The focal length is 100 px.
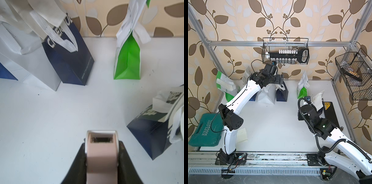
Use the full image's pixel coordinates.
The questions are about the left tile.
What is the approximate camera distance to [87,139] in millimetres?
75

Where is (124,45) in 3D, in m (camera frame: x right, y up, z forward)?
(0.091, 0.121, 0.280)

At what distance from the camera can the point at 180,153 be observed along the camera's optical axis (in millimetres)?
257

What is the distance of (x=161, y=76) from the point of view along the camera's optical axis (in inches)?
14.85

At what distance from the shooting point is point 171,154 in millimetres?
260

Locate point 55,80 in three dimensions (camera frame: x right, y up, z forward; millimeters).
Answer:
(-145, 44, 430)

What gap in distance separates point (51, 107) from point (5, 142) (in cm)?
16.6

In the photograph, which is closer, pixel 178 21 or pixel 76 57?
pixel 76 57

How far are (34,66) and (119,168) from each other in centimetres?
38.8

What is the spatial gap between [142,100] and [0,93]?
56.5 cm

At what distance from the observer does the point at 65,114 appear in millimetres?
367

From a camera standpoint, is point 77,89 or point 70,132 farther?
point 77,89

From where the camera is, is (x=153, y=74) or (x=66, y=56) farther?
(x=153, y=74)

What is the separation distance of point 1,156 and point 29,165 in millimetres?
95

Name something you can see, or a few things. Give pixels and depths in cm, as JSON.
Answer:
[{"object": "pink stapler", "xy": [101, 159], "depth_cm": 6.9}]

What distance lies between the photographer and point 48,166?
30.2 centimetres

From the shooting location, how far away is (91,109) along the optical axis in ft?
1.185

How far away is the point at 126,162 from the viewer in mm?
61
